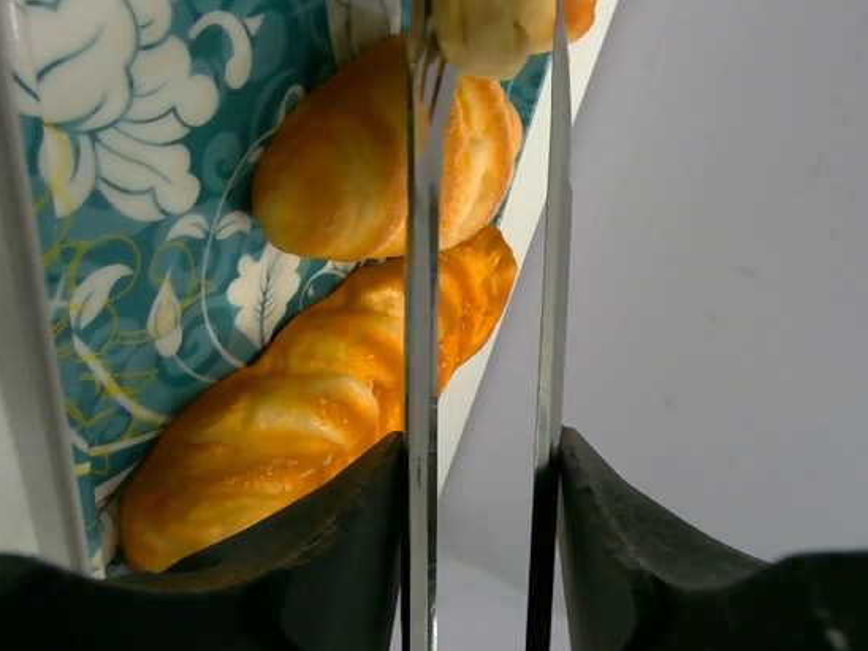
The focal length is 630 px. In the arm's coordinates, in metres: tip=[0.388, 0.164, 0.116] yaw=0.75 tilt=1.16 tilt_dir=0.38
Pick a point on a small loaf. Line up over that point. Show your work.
Small loaf: at (488, 19)
Going straight down, the gripper lands at: (174, 301)
Error right in the picture ≈ 0.089 m
Error up in the picture ≈ 0.034 m
Picture right, in the arm's axes = (cos(yaw), sin(yaw)) = (cos(0.75), sin(0.75)) = (0.732, 0.682)
Picture up, in the arm's axes = (-sin(yaw), cos(yaw)) = (-0.682, 0.732)
Move = error right * picture right + error up * picture up = 0.089 * (0.732, 0.682) + 0.034 * (-0.682, 0.732) = (0.042, 0.086) m
Goal = tip + move = (0.388, 0.164) + (0.042, 0.086) = (0.430, 0.250) m
Length of the move = sqrt(0.042^2 + 0.086^2) = 0.096 m
Lined up already (within 0.02 m)? 0.096 >= 0.02, so no
